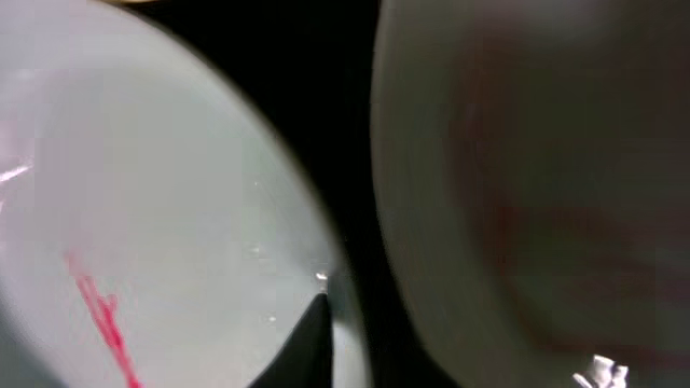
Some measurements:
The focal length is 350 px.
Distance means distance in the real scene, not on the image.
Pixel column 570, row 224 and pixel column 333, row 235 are 5 cm apart.
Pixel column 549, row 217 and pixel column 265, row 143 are 7 cm apart.
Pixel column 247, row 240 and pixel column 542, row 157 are 8 cm apart.
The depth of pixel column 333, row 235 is 9 cm.
